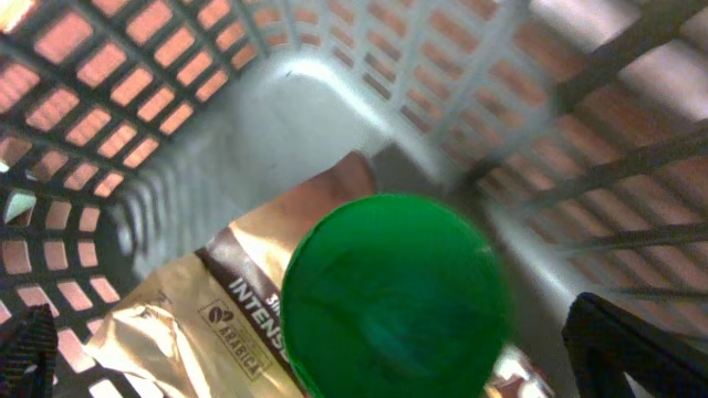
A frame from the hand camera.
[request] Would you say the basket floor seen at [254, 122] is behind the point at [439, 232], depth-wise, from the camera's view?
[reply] Yep
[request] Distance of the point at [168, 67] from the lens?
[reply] About 22.8 cm
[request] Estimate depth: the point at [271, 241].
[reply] About 17.1 cm
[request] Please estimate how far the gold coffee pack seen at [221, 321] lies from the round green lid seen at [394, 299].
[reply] About 9.1 cm
